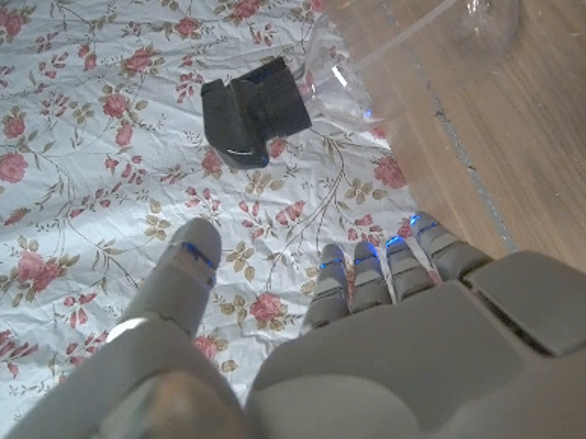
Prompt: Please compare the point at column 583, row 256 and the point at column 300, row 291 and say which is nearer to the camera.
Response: the point at column 583, row 256

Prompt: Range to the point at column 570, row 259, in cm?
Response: roughly 19.3 cm

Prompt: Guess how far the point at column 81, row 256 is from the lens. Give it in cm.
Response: roughly 68.9 cm

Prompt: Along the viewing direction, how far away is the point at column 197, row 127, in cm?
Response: roughly 69.8 cm

